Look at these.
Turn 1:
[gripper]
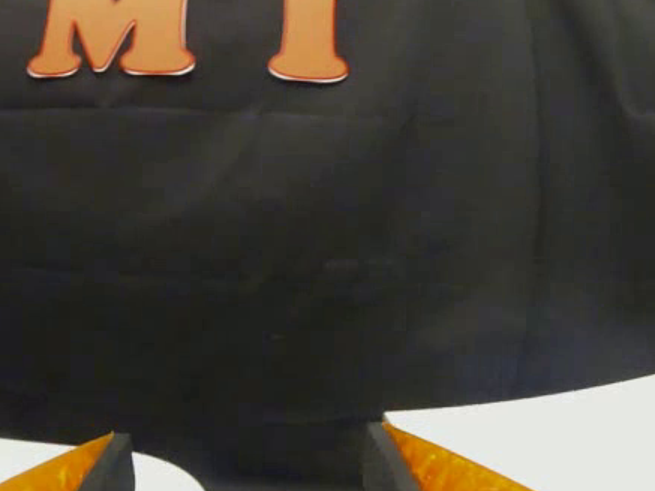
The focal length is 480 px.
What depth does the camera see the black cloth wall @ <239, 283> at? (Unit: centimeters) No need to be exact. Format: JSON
{"answer_cm": 120}

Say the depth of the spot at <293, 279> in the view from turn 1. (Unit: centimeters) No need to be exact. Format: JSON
{"answer_cm": 121}

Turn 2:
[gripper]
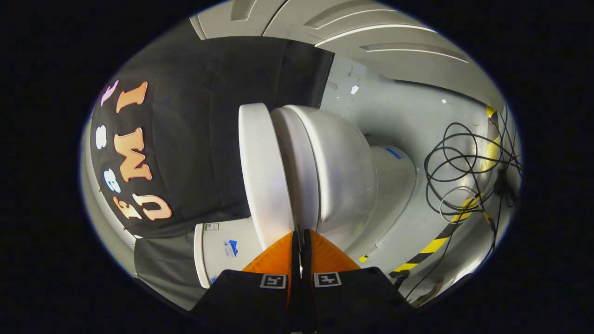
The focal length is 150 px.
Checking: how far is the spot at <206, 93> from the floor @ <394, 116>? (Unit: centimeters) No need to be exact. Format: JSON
{"answer_cm": 109}

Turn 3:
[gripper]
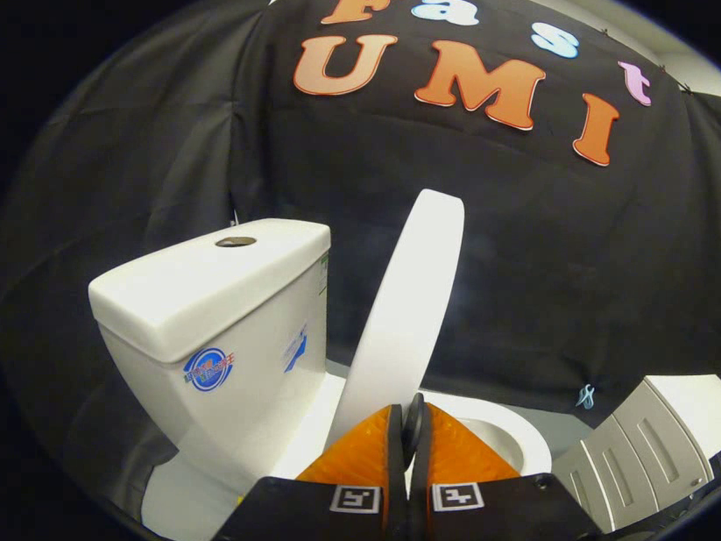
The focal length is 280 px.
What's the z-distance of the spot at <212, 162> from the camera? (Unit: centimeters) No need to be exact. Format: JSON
{"answer_cm": 97}

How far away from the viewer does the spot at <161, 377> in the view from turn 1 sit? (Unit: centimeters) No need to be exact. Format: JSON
{"answer_cm": 123}

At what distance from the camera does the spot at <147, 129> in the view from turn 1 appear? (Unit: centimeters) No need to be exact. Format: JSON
{"answer_cm": 110}

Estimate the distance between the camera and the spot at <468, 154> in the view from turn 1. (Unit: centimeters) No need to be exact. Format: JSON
{"answer_cm": 119}

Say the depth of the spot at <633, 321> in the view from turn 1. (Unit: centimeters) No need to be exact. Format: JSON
{"answer_cm": 100}

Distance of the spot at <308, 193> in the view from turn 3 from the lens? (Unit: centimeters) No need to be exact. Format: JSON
{"answer_cm": 112}

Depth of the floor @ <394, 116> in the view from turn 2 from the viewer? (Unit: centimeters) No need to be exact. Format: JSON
{"answer_cm": 47}

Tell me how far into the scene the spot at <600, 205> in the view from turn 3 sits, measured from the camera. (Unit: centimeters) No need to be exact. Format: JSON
{"answer_cm": 77}

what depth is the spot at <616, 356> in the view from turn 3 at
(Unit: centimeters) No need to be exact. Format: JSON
{"answer_cm": 94}

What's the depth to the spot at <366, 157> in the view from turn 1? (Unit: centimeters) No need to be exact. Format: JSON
{"answer_cm": 118}

